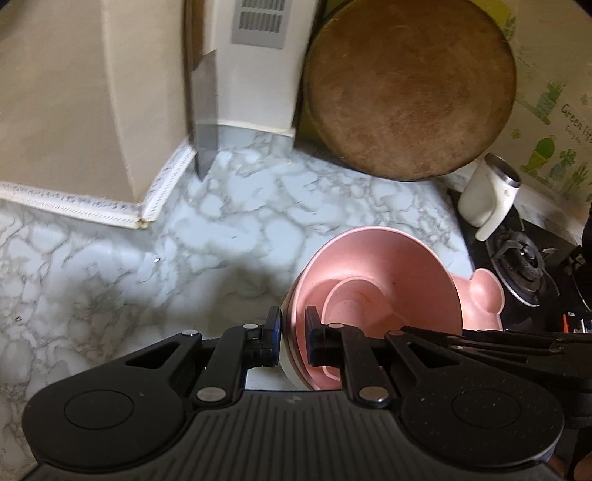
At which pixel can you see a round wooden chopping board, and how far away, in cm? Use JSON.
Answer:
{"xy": [411, 88], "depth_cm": 34.8}

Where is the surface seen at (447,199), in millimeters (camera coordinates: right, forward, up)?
(327, 516, 98)

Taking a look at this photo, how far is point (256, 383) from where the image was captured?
10.05 inches

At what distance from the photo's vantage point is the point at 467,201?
0.46 m

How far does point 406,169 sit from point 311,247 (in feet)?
0.87

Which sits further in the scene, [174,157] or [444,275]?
[174,157]

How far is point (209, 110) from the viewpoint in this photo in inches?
14.55

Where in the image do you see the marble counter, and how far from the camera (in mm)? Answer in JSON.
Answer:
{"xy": [111, 266], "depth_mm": 297}

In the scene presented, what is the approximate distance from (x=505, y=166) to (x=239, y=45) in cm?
51.0

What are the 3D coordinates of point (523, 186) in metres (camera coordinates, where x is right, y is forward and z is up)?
(0.660, 0.575, 0.170)

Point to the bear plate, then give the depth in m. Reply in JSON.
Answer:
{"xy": [481, 296], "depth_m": 0.322}

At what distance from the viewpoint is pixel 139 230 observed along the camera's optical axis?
28.3 cm

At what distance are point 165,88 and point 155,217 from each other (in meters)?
0.15

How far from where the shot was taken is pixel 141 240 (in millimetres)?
298

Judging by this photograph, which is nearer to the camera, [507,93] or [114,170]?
[114,170]

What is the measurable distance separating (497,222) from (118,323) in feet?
1.90

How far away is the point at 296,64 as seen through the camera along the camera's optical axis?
0.35 meters

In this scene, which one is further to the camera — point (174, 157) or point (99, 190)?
point (174, 157)

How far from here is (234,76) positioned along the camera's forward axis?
14.52 inches

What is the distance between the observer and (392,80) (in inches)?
13.42
